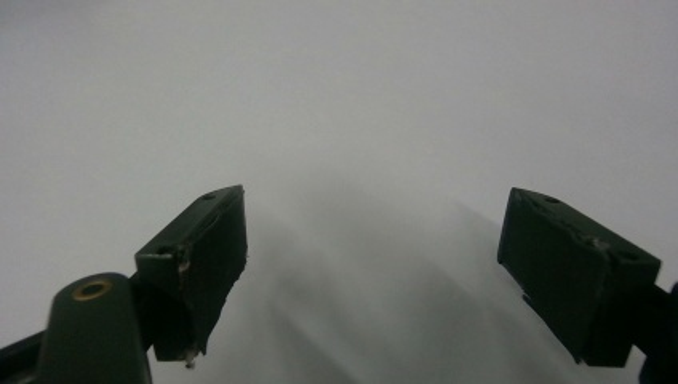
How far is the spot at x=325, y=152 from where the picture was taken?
That's 17.3 centimetres.
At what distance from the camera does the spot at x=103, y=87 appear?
The depth is 20.2 centimetres.
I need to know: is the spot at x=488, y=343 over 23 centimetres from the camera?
no
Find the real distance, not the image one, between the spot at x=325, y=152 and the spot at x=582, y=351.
Straight line: 12.8 centimetres.
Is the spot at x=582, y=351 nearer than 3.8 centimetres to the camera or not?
no
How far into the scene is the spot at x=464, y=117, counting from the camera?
It's 18.7 centimetres away.
